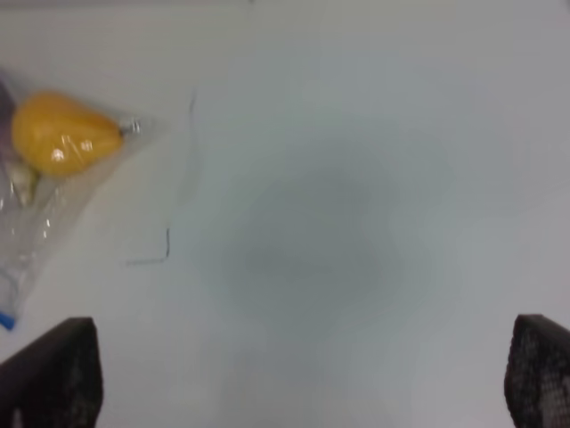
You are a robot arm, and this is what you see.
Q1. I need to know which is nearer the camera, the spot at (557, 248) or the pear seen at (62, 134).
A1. spot at (557, 248)

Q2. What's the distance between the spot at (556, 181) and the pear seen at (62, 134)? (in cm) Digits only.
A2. 44.9

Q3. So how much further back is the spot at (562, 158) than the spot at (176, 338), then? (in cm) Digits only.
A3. 8.0

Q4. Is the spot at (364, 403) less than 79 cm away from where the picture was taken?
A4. yes

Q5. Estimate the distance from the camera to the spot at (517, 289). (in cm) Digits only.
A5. 41.7

